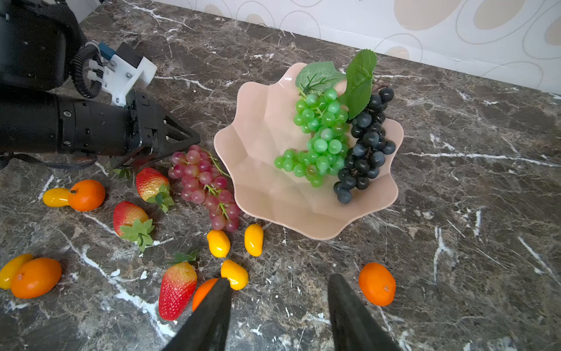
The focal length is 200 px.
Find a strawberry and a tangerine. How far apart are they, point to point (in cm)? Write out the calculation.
Strawberry: at (177, 289), depth ≈ 22.9 cm
Tangerine: at (377, 284), depth ≈ 23.2 cm
Difference in the image plane ≈ 23.4 cm
Depth difference = 23.2 - 22.9 = 0.3 cm
Total distance = √(difference in the image plane² + depth difference²) = √(23.4² + 0.3²) = 23.4 cm
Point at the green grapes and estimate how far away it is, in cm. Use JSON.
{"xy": [318, 142], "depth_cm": 26.1}
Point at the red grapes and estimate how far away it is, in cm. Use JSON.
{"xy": [203, 179], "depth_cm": 27.9}
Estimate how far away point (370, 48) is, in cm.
43.5
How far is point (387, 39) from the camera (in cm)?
41.6
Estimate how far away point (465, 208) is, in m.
0.296
